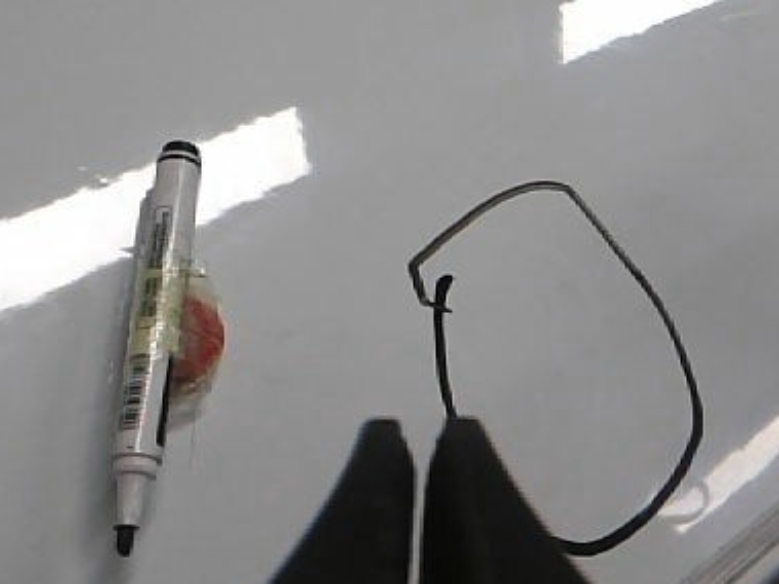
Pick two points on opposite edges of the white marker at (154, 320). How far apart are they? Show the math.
Real size ≈ 13.6 cm
Opposite edges: (127, 554), (176, 142)
Size in the image = sqrt((176 - 127)^2 + (554 - 142)^2) = 415 px
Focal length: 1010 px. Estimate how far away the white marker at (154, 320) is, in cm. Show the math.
Depth = focal length * real size / size in the image = 1010 * 13.6 / 415 = 33.1 cm
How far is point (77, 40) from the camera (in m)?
0.380
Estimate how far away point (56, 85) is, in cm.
36.7
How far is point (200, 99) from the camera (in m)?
0.389
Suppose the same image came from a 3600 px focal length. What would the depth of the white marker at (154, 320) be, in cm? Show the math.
Depth = focal length * real size / size in the image = 3600 * 13.6 / 415 = 118.0 cm
